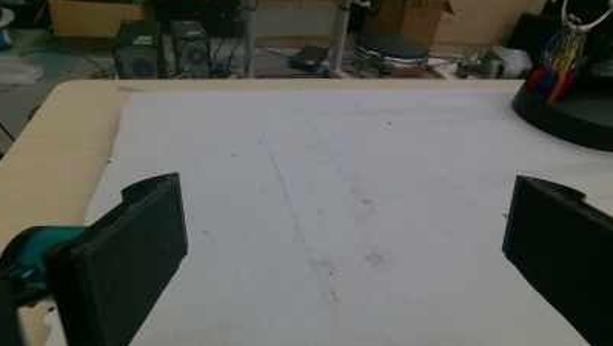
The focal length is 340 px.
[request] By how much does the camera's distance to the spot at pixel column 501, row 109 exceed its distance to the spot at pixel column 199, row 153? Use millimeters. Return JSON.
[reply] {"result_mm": 156}
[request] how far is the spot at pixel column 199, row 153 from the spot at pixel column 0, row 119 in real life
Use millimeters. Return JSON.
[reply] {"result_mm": 1780}
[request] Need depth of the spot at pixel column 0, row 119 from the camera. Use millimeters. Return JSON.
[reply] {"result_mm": 1507}
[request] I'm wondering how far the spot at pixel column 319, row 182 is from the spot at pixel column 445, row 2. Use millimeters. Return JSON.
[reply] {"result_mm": 2356}
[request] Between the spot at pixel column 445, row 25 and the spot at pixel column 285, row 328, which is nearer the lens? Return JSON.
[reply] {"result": "spot at pixel column 285, row 328"}
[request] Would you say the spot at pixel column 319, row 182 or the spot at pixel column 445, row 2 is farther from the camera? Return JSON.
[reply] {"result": "spot at pixel column 445, row 2"}
